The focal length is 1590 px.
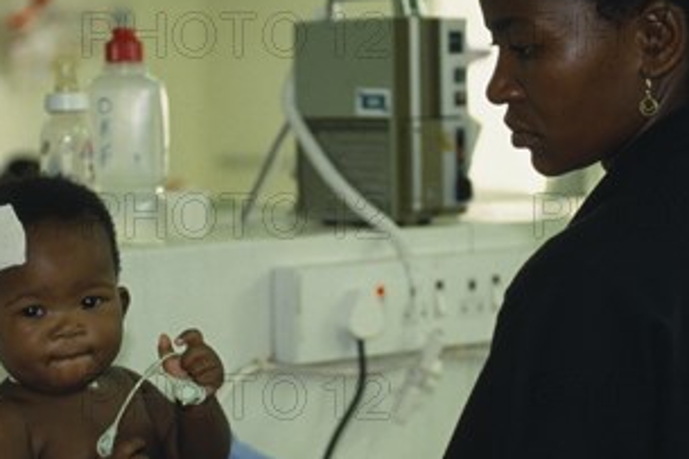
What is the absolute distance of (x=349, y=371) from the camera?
188cm

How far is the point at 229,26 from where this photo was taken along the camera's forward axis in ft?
19.5

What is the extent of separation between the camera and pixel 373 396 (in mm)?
1919

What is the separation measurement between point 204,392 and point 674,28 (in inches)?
18.7

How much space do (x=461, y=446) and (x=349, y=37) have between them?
1037mm

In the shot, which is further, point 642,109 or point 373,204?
point 373,204

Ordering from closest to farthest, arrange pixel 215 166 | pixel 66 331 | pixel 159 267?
1. pixel 66 331
2. pixel 159 267
3. pixel 215 166

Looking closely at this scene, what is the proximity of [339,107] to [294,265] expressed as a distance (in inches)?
11.5

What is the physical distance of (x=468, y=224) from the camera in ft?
6.62

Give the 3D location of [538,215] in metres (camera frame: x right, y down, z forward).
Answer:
(0.26, -0.02, 2.12)

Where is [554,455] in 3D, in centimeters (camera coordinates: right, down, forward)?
(13, 14, 101)

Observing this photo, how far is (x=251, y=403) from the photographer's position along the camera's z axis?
5.93ft

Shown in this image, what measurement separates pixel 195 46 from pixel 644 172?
4965 mm

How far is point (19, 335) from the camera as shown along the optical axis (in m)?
1.24

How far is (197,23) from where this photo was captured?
6056 millimetres

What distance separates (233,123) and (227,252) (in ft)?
13.1

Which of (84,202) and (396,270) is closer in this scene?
(84,202)

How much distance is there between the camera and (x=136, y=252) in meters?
1.69

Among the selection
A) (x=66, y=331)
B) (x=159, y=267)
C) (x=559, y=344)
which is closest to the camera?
(x=559, y=344)

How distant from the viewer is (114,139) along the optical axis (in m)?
1.88

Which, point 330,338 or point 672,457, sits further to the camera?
point 330,338

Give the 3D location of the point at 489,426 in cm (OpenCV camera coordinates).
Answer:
(10, 13, 105)

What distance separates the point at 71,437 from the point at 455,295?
2.54 ft
